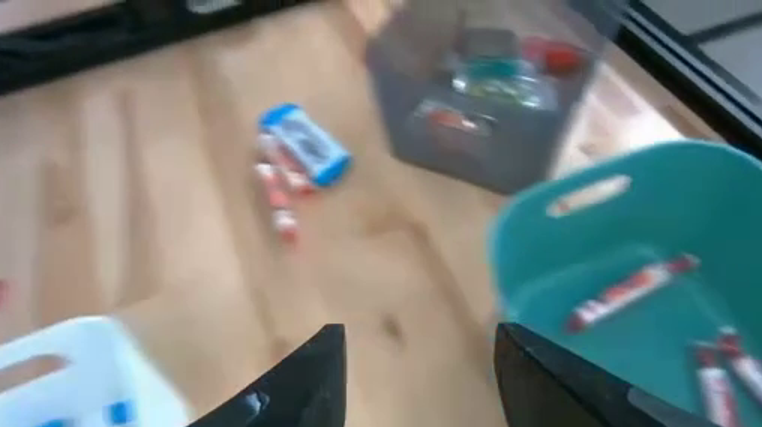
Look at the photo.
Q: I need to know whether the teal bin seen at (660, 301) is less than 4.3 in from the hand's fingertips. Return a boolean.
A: false
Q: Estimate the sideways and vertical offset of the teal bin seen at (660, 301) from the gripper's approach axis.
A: right: 5.8 in and down: 2.5 in
